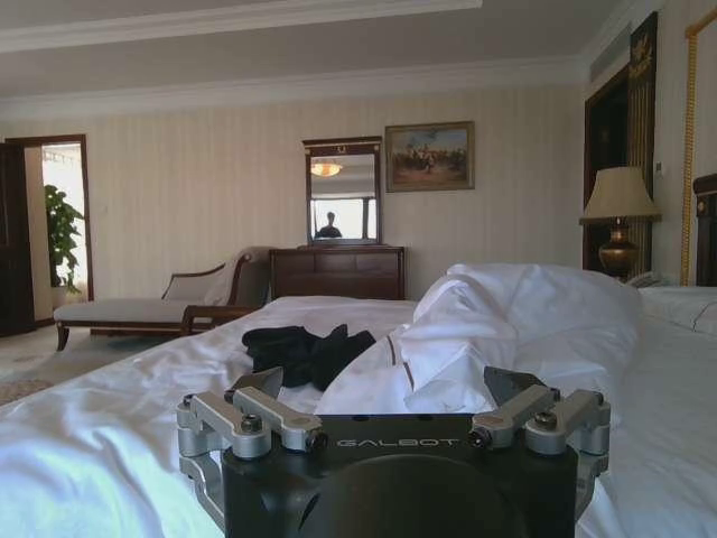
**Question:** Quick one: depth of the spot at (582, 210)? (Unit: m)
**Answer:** 3.836

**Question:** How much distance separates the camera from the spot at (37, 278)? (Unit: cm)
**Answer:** 484.0

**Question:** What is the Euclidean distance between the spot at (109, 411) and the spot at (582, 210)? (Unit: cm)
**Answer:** 399.2

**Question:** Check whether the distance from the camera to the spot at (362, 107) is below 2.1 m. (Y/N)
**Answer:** N.

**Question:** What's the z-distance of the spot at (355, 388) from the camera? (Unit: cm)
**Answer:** 57.5

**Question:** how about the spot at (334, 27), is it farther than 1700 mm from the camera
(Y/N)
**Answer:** Y.

